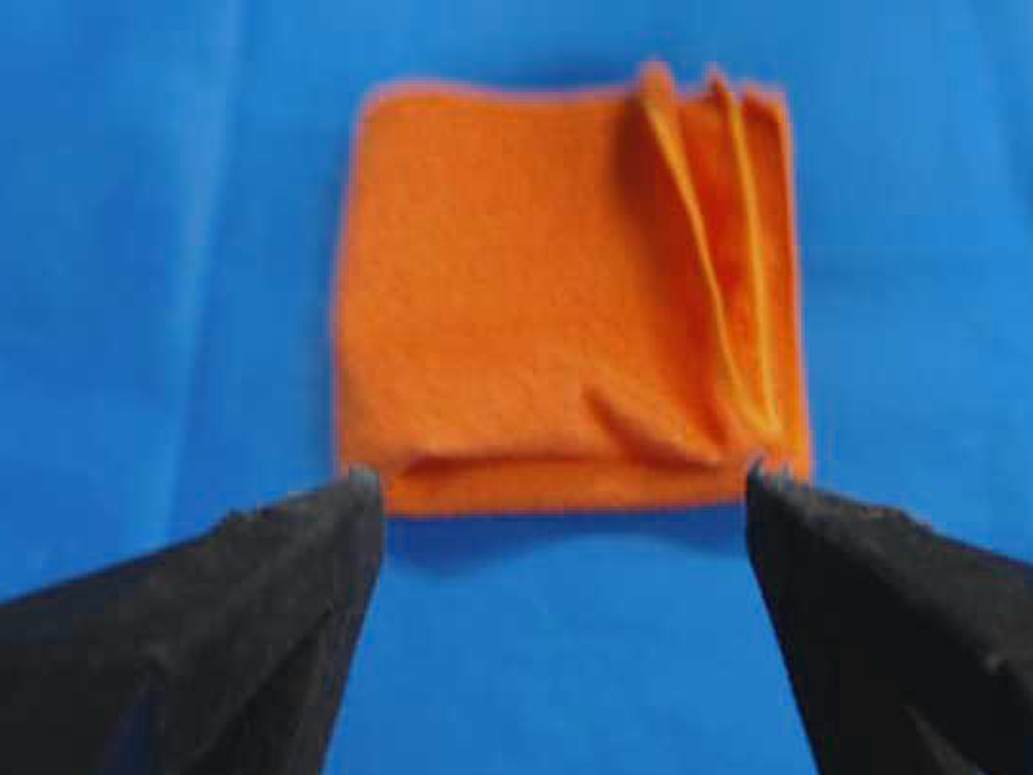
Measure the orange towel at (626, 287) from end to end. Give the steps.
Actual size ≈ 14.7 cm
Opposite edges: (336, 307), (795, 277)
Size in the image = √((795 - 336)² + (307 - 277)²) = 460 px
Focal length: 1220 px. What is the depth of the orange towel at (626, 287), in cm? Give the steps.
Distance from the camera = focal length · actual size / size in the image = 1220 · 14.7 / 460 = 39.0 cm
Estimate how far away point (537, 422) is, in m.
0.37
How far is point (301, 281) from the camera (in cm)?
42.1
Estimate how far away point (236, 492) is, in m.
0.39
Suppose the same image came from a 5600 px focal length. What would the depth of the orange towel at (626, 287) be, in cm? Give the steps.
Distance from the camera = focal length · actual size / size in the image = 5600 · 14.7 / 460 = 179.0 cm
